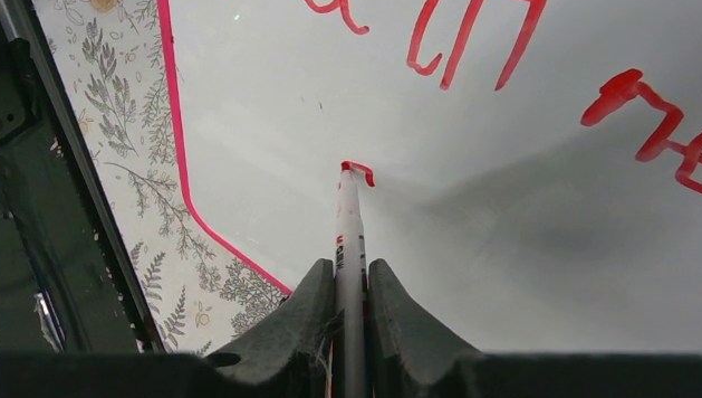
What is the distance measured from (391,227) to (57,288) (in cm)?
29.7

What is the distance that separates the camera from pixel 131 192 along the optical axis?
356 millimetres

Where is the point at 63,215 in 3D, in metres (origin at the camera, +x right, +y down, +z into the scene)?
(-0.221, 0.012, 0.369)

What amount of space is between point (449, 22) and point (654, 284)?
0.101 m

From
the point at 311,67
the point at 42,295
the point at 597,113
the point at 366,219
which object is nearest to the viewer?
the point at 597,113

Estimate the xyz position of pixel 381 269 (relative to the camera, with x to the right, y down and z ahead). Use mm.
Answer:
(8, 19, 132)

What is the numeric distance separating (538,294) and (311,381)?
12.7cm

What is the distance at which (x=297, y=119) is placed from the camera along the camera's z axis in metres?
0.197

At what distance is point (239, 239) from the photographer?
29.2 centimetres

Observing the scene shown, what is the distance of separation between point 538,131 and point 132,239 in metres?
0.307

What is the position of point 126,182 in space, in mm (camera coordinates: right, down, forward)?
(-166, -12, 357)

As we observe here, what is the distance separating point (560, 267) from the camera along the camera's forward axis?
0.538 feet

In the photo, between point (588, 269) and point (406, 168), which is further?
point (406, 168)

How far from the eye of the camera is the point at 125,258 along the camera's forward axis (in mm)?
359

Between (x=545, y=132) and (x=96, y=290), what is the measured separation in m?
0.343

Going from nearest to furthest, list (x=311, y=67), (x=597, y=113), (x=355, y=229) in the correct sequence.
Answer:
1. (x=597, y=113)
2. (x=355, y=229)
3. (x=311, y=67)

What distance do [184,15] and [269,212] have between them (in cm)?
10.2

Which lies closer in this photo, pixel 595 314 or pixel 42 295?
pixel 595 314

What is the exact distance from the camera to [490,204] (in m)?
0.166

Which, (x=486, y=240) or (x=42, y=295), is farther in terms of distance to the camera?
(x=42, y=295)

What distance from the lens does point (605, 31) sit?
0.380 ft

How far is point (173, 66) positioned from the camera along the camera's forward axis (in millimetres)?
222

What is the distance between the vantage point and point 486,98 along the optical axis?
0.144 meters
